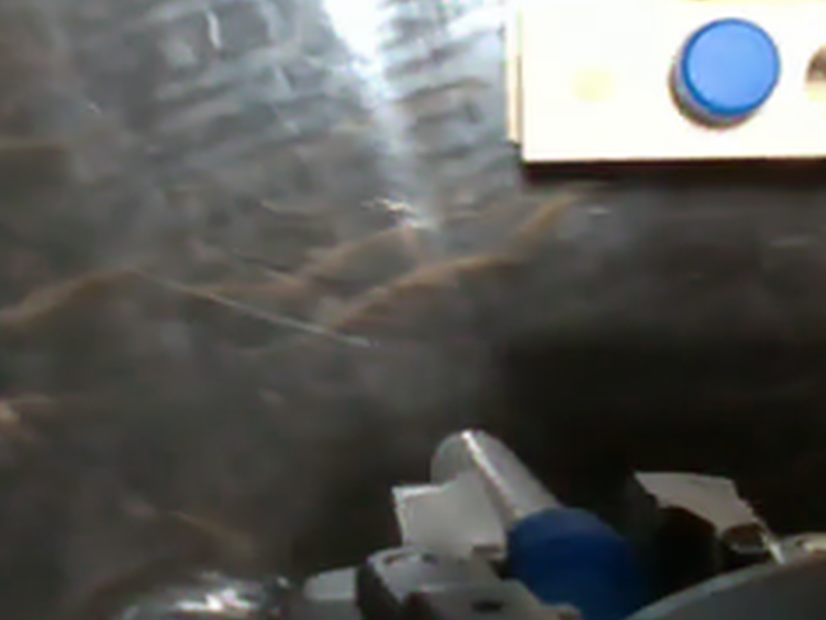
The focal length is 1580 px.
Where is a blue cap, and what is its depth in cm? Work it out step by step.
Position in the image: (726, 68)
Endpoints: (688, 107), (762, 33)
Size in pixels = sqrt((762 - 688)^2 + (107 - 33)^2) = 105 px
Actual size: about 2.2 cm
Distance = focal length * actual size / size in pixels = 1580 * 2.2 / 105 = 33.1 cm
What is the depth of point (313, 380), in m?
0.454
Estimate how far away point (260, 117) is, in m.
0.452
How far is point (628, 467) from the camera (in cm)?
44.7
